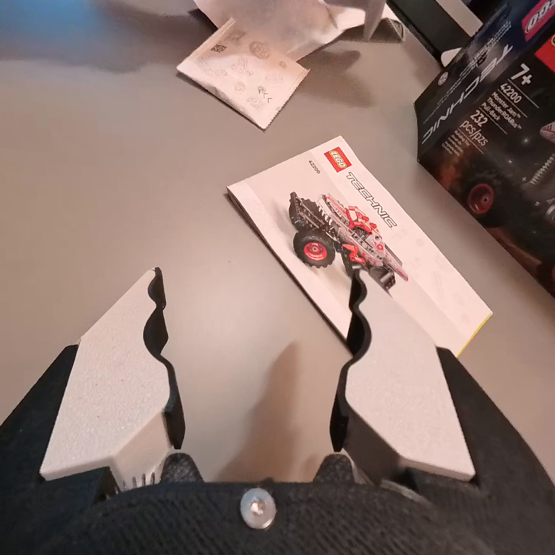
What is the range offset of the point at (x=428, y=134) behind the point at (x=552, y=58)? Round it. 9 centimetres
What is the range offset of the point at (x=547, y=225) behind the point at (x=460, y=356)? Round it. 4 centimetres
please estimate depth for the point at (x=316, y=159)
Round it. 26 centimetres
